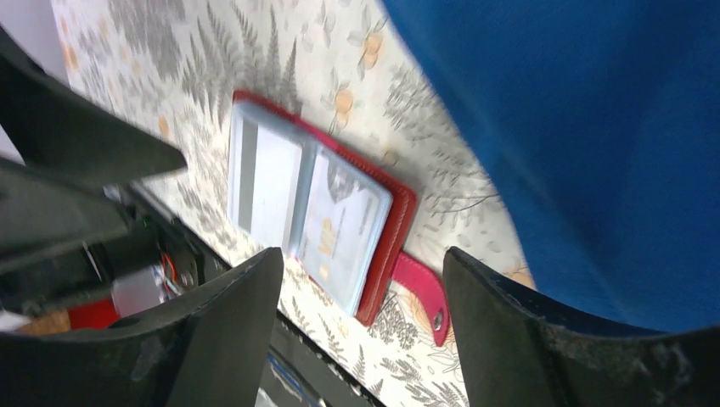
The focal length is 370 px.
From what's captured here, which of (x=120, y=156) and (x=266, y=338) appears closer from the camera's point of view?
(x=266, y=338)

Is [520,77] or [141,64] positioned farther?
[141,64]

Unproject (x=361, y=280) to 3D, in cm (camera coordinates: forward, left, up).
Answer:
(21.8, 0.1, -4.3)

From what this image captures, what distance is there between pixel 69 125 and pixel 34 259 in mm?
78

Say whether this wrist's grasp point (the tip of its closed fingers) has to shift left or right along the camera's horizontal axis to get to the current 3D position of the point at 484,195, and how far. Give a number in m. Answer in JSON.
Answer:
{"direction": "right", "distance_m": 0.056}

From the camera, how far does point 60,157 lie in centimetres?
18.1

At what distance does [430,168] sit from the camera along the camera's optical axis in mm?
183

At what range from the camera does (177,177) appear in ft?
1.244

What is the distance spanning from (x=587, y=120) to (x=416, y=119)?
0.083 meters

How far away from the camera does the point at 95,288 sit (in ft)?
1.224

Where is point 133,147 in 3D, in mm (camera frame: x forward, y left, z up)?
(184, 116, 31)

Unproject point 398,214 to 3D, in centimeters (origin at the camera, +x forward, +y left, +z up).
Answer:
(19.5, -1.9, -0.4)

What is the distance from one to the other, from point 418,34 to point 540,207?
0.265 feet

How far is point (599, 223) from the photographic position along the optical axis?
0.384 ft

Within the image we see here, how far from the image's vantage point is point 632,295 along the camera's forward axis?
11.7 centimetres

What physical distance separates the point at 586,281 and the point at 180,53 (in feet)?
1.079

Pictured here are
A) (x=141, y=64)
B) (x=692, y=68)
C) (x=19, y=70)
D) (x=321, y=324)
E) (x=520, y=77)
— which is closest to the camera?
(x=692, y=68)

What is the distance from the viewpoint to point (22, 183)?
0.395 ft

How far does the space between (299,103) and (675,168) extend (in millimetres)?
189

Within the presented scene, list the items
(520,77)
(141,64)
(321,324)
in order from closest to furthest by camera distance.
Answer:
1. (520,77)
2. (321,324)
3. (141,64)

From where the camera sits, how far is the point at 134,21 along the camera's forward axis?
0.340 metres

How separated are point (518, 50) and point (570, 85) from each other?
19mm

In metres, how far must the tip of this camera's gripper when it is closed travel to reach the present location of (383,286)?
0.078

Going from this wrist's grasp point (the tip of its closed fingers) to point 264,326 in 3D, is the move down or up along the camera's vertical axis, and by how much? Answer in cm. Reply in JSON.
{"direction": "down", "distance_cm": 2.1}

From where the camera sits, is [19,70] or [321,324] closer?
[19,70]

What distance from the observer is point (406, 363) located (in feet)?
0.781

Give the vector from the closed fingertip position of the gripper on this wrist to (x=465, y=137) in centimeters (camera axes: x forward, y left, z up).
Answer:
(0.7, -4.4, 4.8)
